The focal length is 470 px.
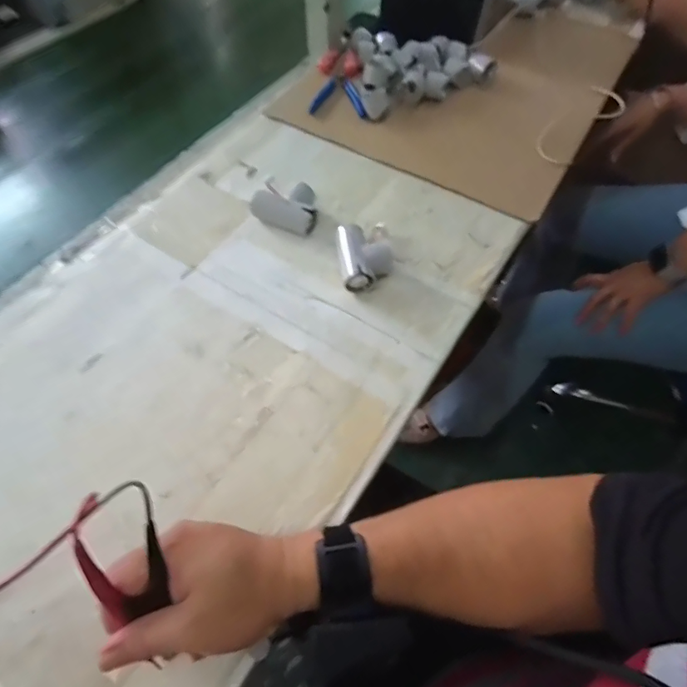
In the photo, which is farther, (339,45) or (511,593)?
(339,45)

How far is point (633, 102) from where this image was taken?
0.829 m

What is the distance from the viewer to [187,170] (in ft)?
2.020

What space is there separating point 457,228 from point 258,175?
0.862 ft

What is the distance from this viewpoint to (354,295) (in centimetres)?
51.1

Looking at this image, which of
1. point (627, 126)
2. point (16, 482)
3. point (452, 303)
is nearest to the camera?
point (16, 482)

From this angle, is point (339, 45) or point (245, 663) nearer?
point (245, 663)

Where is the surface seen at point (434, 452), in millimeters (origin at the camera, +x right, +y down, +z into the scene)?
(229, 272, 1171)

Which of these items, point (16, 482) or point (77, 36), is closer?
point (16, 482)

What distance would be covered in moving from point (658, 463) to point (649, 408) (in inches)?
5.33

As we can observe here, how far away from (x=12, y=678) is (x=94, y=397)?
221 millimetres

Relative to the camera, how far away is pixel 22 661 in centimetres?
33.7

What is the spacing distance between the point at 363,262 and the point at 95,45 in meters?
0.798

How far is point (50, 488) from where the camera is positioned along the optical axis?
41.0 cm

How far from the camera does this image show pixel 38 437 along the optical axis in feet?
1.418

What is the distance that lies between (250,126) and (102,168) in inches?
18.43

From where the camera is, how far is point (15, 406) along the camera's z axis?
444 millimetres

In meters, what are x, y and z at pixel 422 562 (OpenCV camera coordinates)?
(0.053, 0.146, 0.312)

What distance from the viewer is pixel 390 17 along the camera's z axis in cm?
81.0

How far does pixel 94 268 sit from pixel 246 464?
29.7 cm

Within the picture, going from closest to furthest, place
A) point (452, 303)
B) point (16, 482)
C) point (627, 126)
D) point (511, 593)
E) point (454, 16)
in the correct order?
point (511, 593)
point (16, 482)
point (452, 303)
point (454, 16)
point (627, 126)

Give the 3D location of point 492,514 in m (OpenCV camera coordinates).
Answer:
(0.103, 0.118, 0.323)

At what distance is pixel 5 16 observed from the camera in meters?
0.842
